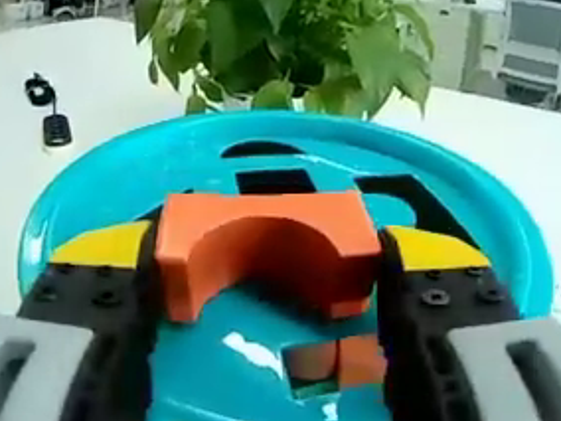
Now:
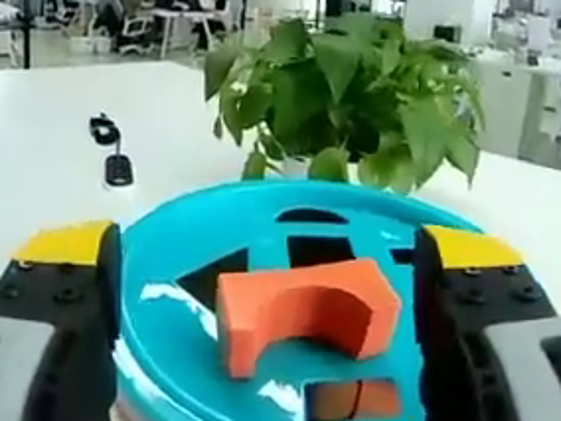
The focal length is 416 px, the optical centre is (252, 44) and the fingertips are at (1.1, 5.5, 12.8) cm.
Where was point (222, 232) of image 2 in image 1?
[162, 172]
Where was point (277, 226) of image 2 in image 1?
[223, 162]
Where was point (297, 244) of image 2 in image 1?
[247, 180]
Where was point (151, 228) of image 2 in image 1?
[83, 173]
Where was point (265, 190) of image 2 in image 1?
[206, 124]
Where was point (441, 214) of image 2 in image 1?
[403, 137]
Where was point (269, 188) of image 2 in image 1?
[211, 122]
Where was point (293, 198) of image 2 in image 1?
[238, 131]
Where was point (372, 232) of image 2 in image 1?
[331, 162]
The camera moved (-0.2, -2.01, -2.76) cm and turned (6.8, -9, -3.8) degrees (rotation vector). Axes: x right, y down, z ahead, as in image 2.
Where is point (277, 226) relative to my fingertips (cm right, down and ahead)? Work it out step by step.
In image 1: (223, 162)
Lens distortion: too large to triangulate
Depth ≈ 21.5 cm
Right of the camera ≈ 1.4 cm
Down from the camera ≈ 10.1 cm
Offset = (right, down, depth) - fingertips = (1.4, 10.1, 21.5) - (1.1, 5.5, 12.8) = (0.3, 4.6, 8.7) cm
Is that point where the fingertips would close? no
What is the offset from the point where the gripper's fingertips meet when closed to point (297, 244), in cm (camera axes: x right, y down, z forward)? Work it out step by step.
In image 1: (247, 180)
Lens distortion: too large to triangulate
Depth ≈ 19.8 cm
Right of the camera ≈ 2.3 cm
Down from the camera ≈ 10.4 cm
Offset = (right, down, depth) - fingertips = (2.3, 10.4, 19.8) - (1.1, 5.5, 12.8) = (1.2, 4.9, 7.0) cm
Is that point where the fingertips would close? no
